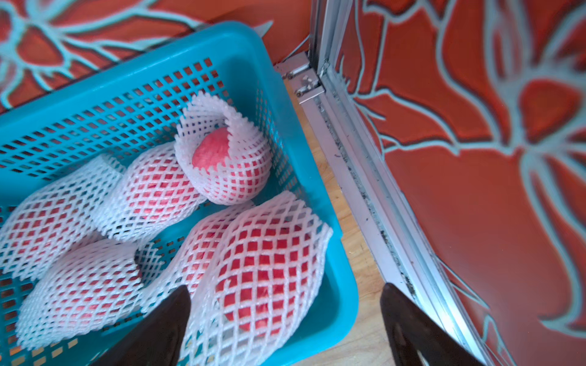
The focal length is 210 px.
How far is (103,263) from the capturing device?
20.2 cm

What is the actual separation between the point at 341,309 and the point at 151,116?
10.17 inches

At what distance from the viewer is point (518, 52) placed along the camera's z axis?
110mm

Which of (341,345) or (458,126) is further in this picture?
(341,345)

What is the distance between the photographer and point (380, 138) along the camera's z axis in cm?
28.9

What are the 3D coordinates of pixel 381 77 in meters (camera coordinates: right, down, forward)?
(0.106, -0.104, 0.228)

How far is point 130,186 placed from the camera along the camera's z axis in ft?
0.672

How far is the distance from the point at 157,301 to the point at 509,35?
30.3 centimetres

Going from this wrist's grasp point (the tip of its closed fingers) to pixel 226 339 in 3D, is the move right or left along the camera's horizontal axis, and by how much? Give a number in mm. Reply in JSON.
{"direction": "left", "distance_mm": 38}

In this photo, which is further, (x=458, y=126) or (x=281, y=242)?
(x=458, y=126)

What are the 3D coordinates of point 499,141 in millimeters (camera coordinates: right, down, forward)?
(146, -23, 140)

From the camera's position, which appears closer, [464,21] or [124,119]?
[464,21]

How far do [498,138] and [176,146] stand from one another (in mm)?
233

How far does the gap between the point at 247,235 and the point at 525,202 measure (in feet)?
0.633

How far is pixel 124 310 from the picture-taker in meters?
0.206

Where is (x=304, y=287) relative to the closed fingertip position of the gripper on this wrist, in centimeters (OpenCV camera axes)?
(1.1, 1.6, 3.9)

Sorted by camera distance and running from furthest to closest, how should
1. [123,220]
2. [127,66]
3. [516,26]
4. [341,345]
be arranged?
[341,345] → [123,220] → [127,66] → [516,26]

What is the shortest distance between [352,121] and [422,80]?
0.133 metres

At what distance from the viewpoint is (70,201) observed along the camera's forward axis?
0.213 meters

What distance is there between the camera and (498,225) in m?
0.170

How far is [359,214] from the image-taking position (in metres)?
0.274

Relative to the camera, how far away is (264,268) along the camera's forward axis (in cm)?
13.0

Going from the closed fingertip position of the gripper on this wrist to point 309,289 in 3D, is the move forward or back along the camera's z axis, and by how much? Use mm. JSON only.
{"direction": "forward", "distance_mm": 40}

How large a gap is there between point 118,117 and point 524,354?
47.3 cm

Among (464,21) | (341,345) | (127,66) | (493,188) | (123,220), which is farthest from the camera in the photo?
(341,345)

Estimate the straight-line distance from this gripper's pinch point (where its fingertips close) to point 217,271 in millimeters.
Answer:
65

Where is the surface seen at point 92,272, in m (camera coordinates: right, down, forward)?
(-0.187, 0.085, 0.198)
